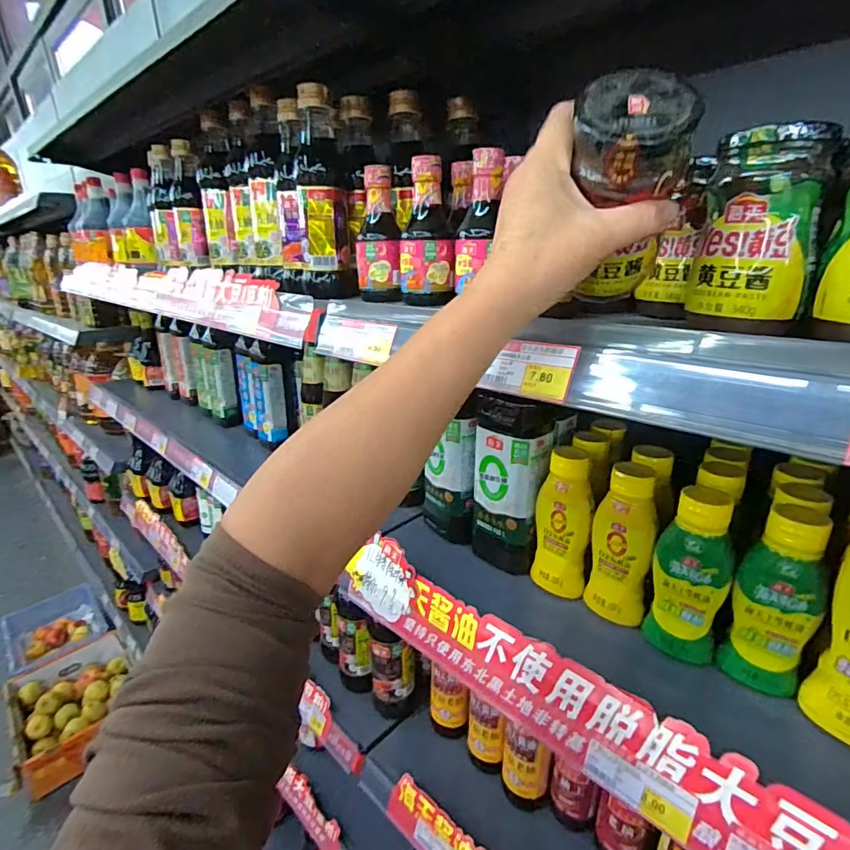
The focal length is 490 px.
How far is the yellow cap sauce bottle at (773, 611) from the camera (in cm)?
39.9
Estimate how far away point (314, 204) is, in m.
0.567
